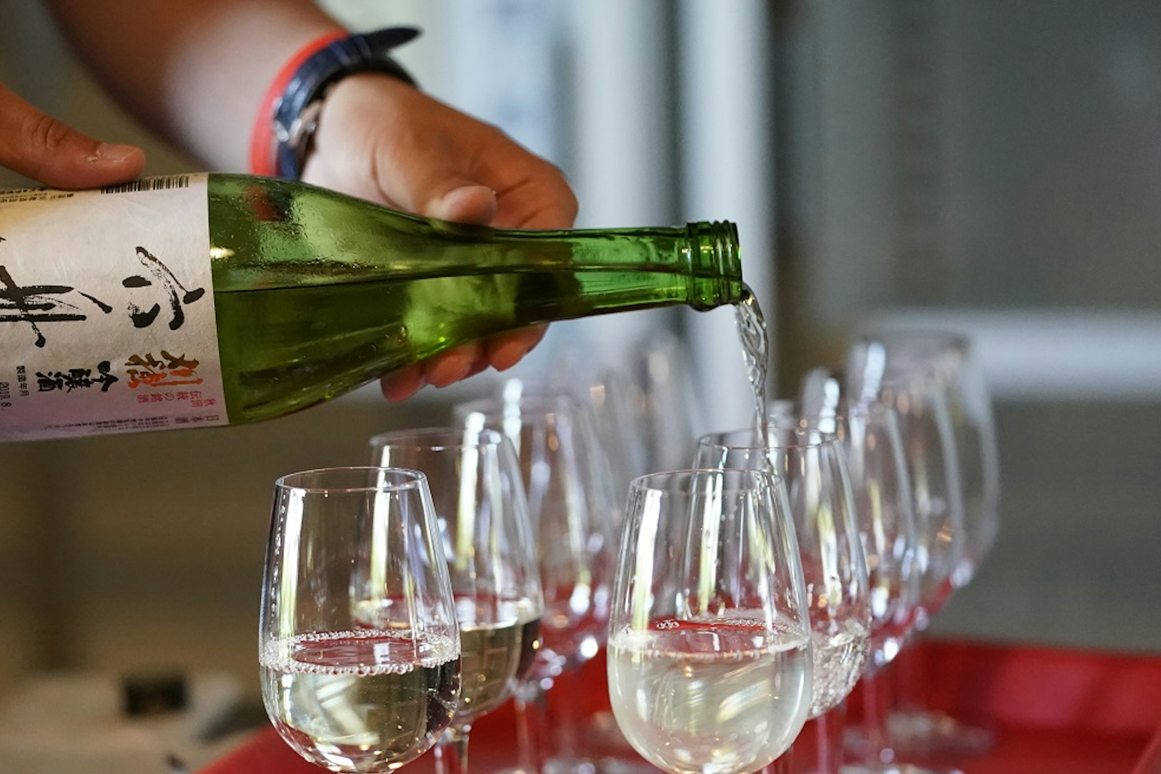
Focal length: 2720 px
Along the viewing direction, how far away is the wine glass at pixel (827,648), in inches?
Roughly 33.5 inches.

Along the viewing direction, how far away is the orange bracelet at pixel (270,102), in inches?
Roughly 39.5 inches.

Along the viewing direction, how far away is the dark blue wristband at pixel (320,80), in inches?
Roughly 38.9 inches.

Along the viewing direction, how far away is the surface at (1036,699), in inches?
Roughly 42.2 inches.

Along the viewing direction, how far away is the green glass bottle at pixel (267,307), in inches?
Roughly 35.1 inches.

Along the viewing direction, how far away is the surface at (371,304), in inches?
Roughly 36.0 inches.

